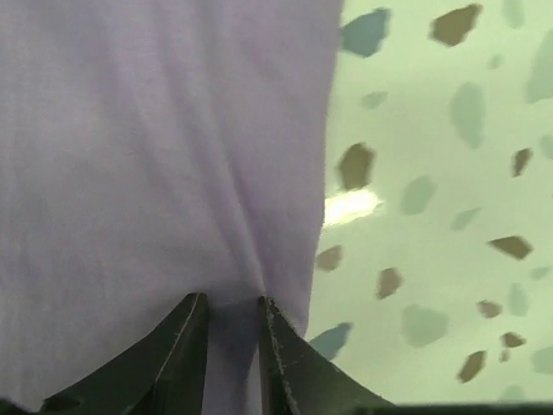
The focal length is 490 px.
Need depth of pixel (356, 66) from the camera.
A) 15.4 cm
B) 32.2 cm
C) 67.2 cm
A) 15.4 cm

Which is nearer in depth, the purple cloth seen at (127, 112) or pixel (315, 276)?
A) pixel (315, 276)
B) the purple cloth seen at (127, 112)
B) the purple cloth seen at (127, 112)

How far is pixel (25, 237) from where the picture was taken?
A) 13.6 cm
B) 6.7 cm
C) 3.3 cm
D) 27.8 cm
A) 13.6 cm

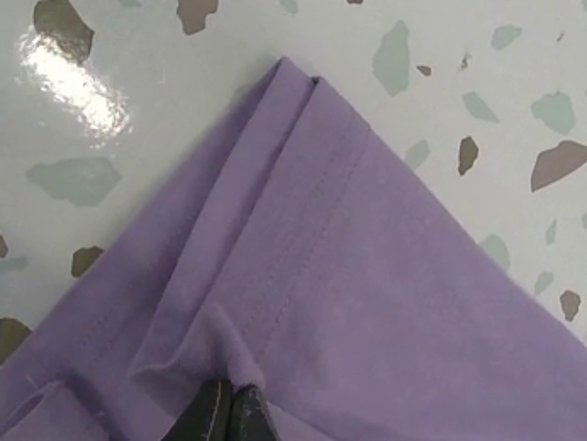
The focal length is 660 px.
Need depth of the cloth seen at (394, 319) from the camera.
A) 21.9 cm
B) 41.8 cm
A) 21.9 cm

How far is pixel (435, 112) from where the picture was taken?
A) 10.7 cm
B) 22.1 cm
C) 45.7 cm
B) 22.1 cm

